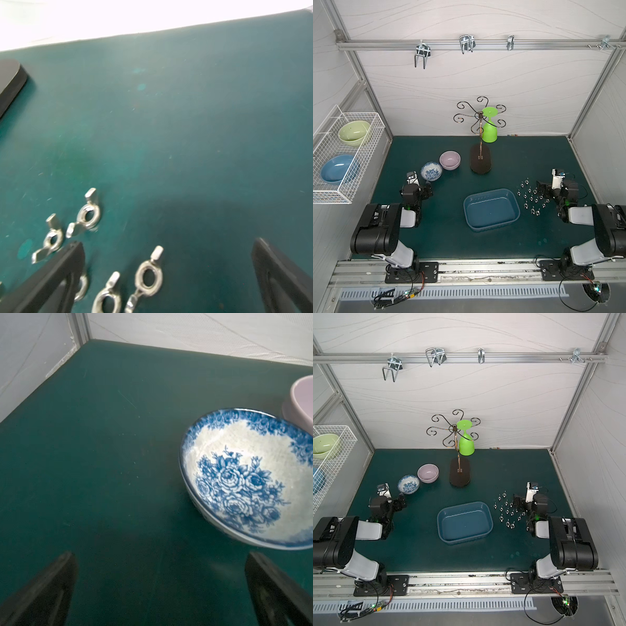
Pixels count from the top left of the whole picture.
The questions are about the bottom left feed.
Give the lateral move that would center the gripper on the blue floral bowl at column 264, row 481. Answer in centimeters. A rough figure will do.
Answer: right 9 centimeters
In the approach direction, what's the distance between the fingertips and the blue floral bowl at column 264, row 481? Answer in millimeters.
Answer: 76 millimeters
